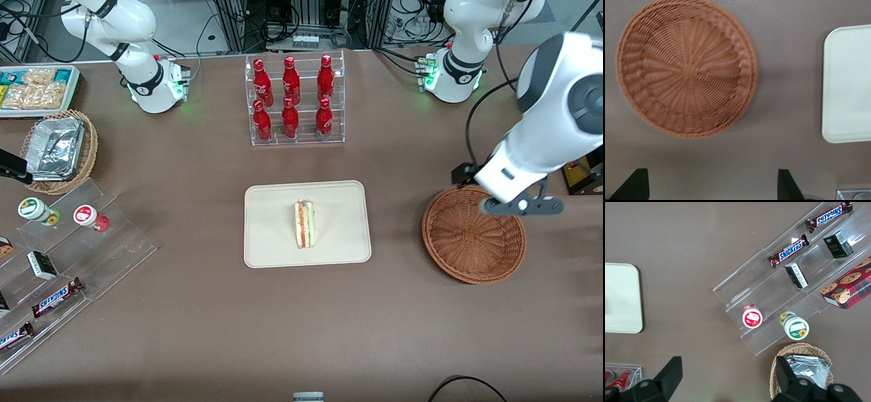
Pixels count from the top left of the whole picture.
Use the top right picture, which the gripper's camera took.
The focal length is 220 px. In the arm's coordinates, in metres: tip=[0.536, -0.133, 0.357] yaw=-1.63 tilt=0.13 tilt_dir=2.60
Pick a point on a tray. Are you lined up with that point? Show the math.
Tray: pixel (857, 82)
Spot straight below the gripper: (734, 82)
Gap right in the picture: about 0.274 m
Gap up in the picture: about -0.002 m
Picture right, in the arm's axes = (cos(yaw), sin(yaw)) = (cos(-1.63), sin(-1.63)) = (-0.059, -0.998)
Picture up, in the arm's axes = (-sin(yaw), cos(yaw)) = (0.998, -0.059)
Move = gap right * picture right + gap up * picture up = 0.274 * (-0.059, -0.998) + (-0.002) * (0.998, -0.059) = (-0.018, -0.273) m
Goal = tip + move = (0.536, -0.133) + (-0.018, -0.273) = (0.518, -0.406) m
Length of the move = sqrt((-0.018)^2 + (-0.273)^2) = 0.274 m
Lined up (within 0.02 m)? 0.274 >= 0.02, so no
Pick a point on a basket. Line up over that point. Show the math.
Basket: pixel (686, 66)
Spot straight below the gripper: (734, 82)
Gap right in the picture: about -0.104 m
Gap up in the picture: about 0.034 m
Picture right, in the arm's axes = (cos(yaw), sin(yaw)) = (cos(-1.63), sin(-1.63)) = (-0.059, -0.998)
Picture up, in the arm's axes = (-sin(yaw), cos(yaw)) = (0.998, -0.059)
Move = gap right * picture right + gap up * picture up = -0.104 * (-0.059, -0.998) + 0.034 * (0.998, -0.059) = (0.040, 0.102) m
Goal = tip + move = (0.536, -0.133) + (0.040, 0.102) = (0.576, -0.031) m
Length of the move = sqrt(0.040^2 + 0.102^2) = 0.110 m
Lined up before moving (within 0.02 m)? 0.110 >= 0.02, so no
